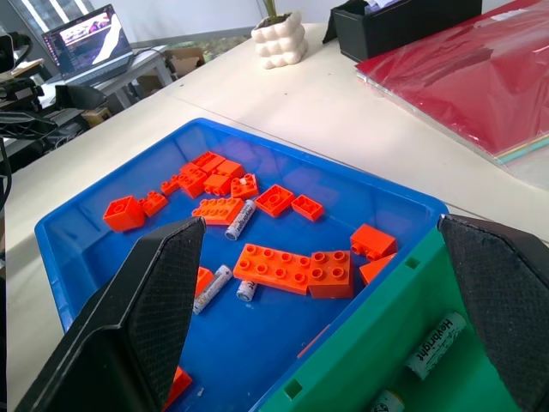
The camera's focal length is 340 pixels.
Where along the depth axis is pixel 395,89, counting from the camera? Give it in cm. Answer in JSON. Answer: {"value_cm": 42.8}
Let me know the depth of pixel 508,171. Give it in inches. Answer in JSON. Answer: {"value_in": 11.5}
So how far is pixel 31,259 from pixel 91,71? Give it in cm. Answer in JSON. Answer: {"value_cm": 110.0}
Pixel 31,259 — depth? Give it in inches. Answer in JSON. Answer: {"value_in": 17.4}
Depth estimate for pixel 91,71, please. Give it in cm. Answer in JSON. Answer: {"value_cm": 129.0}
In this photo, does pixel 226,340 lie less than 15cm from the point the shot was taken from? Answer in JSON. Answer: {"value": false}
